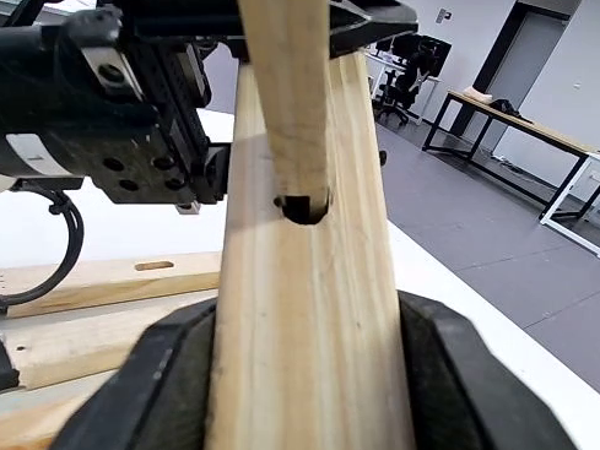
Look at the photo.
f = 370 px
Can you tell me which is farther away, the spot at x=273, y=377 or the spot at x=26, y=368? The spot at x=26, y=368, by depth.
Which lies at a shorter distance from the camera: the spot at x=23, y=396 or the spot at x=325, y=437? The spot at x=325, y=437 is the nearer one.
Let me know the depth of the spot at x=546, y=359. It's 38.8 cm away.
